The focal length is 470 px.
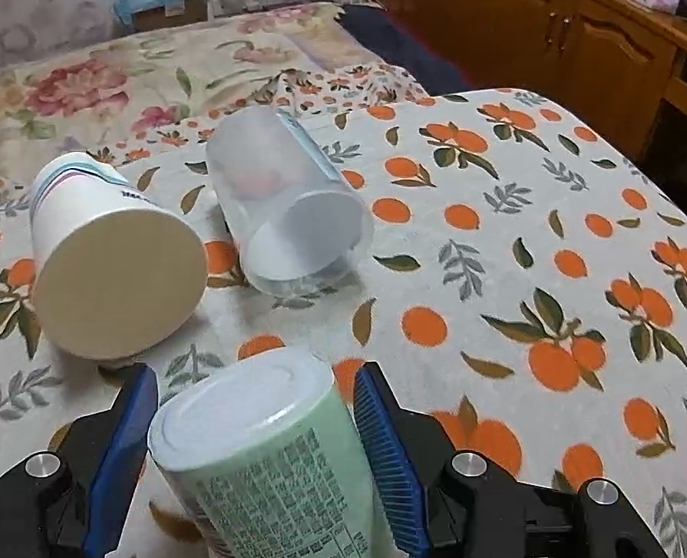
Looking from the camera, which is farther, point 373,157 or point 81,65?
point 81,65

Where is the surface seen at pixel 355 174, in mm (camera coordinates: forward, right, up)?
(277, 8, 62)

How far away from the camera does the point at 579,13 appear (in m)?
1.100

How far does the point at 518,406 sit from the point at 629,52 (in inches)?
50.55

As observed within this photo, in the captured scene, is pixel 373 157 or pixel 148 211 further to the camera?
pixel 373 157

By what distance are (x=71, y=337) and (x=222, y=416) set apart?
10.2 centimetres

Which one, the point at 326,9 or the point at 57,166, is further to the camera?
the point at 326,9

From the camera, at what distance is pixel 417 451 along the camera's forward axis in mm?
88

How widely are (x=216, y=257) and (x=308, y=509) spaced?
0.521 feet

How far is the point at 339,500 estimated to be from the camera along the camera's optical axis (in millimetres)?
95

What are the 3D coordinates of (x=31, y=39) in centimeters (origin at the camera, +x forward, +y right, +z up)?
(144.7, -124.9, 100.0)

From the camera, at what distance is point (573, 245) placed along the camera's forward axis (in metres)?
0.252

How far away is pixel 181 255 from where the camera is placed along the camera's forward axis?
0.173m

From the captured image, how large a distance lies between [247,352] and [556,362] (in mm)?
139

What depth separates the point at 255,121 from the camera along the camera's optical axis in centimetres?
21.2

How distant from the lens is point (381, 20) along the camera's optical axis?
1205 millimetres

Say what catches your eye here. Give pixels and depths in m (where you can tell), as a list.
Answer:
- wooden cabinet (604, 41): 1.072 m
- white paper cup (113, 264): 0.154 m
- clear plastic cup (289, 210)
- pale green cup (282, 487): 0.088 m

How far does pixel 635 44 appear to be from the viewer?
0.983m
